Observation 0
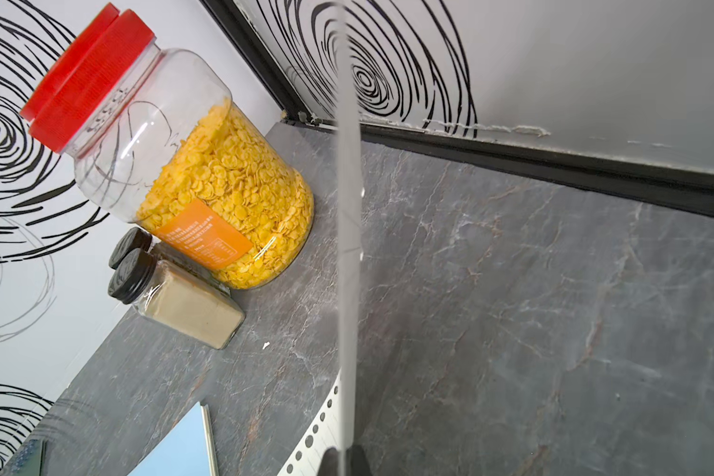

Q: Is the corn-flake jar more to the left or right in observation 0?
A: left
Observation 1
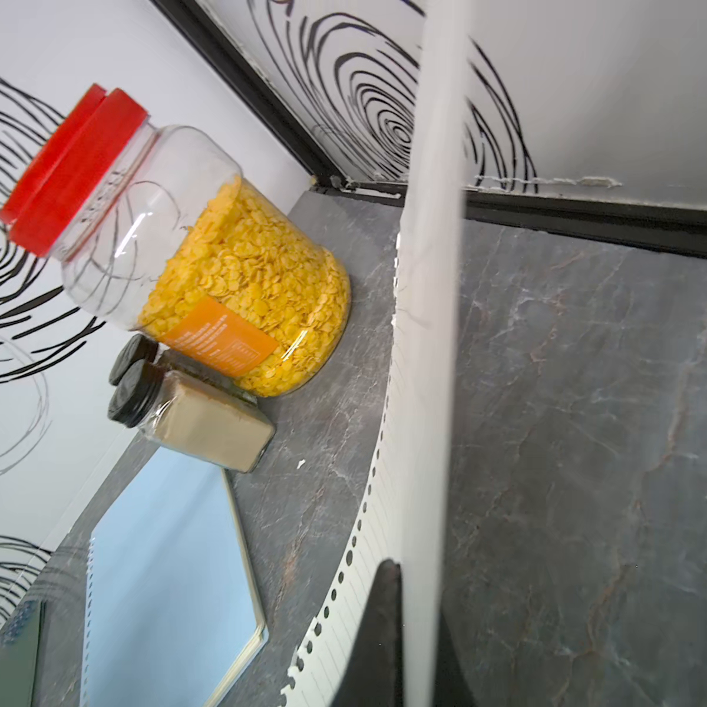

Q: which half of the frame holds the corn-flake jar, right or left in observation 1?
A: left
